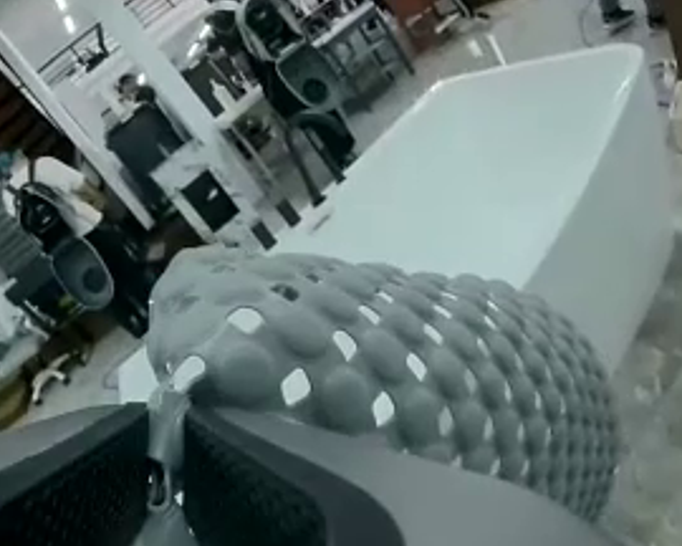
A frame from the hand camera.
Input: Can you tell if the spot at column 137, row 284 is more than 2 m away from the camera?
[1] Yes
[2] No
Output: 1
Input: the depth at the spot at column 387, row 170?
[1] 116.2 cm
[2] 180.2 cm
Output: 1
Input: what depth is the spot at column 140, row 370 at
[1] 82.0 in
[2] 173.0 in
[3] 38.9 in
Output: 3
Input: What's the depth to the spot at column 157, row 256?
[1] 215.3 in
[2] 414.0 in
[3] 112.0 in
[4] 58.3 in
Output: 3
